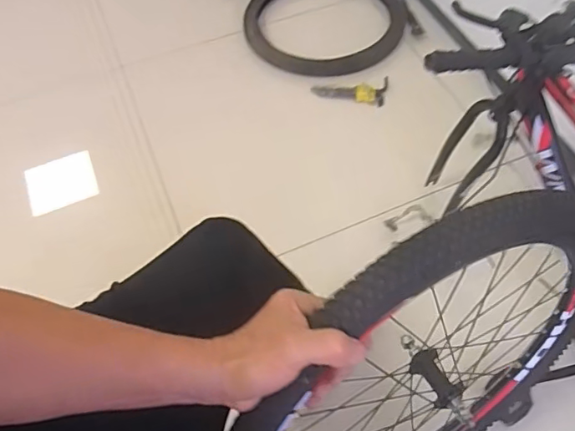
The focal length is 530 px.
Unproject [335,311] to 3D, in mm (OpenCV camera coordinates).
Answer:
(41, 77, 431)

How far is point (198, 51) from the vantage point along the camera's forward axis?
1.639 meters

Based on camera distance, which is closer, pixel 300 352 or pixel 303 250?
pixel 300 352

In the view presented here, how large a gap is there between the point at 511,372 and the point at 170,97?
4.068 feet

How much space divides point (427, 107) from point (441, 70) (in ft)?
2.484

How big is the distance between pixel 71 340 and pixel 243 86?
1246mm

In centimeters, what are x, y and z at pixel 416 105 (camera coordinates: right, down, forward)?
(34.4, -29.0, 137.0)

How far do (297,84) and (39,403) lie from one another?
4.067 ft

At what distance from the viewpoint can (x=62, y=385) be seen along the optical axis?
40.4 centimetres

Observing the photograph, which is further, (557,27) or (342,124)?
(342,124)

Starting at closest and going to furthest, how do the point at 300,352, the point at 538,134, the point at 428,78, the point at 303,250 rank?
the point at 300,352 → the point at 538,134 → the point at 303,250 → the point at 428,78

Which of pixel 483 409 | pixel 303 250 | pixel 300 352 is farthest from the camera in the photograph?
pixel 303 250

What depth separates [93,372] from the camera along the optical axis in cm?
40.8

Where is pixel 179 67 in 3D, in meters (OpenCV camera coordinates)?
(-0.304, -0.435, 1.626)

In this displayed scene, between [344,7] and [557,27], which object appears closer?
[557,27]

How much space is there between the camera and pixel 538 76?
83.0cm

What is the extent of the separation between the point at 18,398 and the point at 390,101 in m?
1.202

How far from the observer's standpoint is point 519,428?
0.918 meters

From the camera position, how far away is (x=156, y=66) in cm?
166.1

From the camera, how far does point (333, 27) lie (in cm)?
158.5

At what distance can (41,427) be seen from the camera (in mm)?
511

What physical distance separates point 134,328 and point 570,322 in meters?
0.568

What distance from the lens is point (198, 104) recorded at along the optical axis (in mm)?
1584
